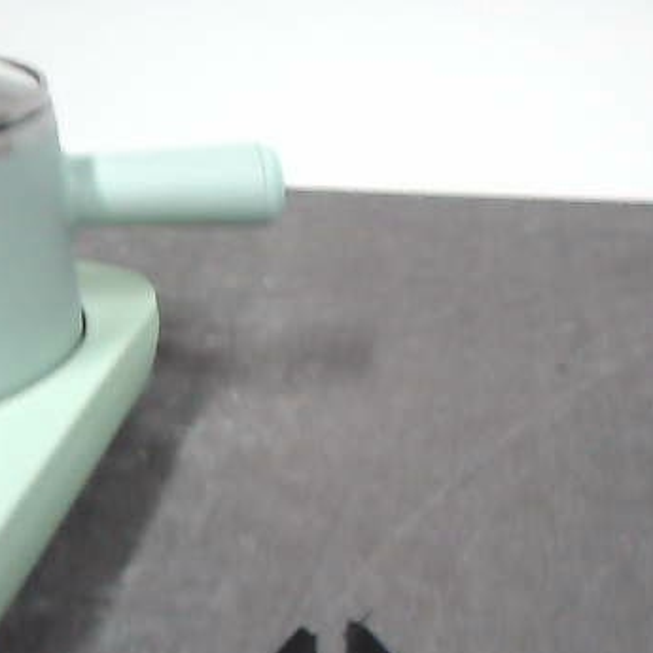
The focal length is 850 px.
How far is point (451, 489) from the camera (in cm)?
35.6
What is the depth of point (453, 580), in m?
0.31
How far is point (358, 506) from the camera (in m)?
0.35
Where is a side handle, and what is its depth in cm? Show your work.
Pixel: (229, 184)
Opposite edges: (69, 184), (282, 184)
Size in the image = 282 − 69 = 213 px
True size ≈ 8.1 cm
Distance = focal length × true size ÷ size in the image = 850 × 8.1 ÷ 213 = 32.3 cm
